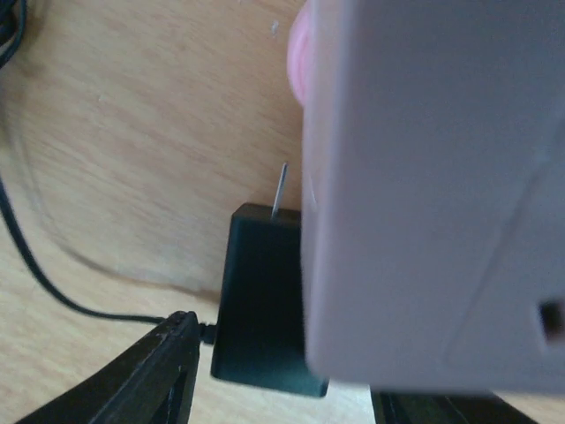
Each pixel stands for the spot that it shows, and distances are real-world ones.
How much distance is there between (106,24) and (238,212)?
2.87 inches

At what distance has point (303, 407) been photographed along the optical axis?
0.125 meters

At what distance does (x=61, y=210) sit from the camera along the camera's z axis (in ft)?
0.383

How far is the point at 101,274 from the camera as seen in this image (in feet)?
0.393

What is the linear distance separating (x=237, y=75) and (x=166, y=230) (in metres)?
0.055

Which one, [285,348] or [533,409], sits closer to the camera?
[285,348]

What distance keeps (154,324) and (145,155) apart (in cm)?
5.9

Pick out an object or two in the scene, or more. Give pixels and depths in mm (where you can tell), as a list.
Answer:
- pink power strip (424, 177)
- black plug (261, 300): 92 mm

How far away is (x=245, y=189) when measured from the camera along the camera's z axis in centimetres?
11.3

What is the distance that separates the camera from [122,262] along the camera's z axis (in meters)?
0.119

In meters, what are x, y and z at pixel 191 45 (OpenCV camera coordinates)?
(-0.027, -0.051, 0.106)

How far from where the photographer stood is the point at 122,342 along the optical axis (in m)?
0.124

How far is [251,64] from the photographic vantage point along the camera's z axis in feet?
0.349

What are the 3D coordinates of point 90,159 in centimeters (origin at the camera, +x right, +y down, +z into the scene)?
(-6.3, -1.7, 11.3)

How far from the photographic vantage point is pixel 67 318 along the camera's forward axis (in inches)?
4.84

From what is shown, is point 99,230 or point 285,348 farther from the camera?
point 99,230

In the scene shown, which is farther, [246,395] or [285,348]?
[246,395]

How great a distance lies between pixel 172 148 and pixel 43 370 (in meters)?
0.096
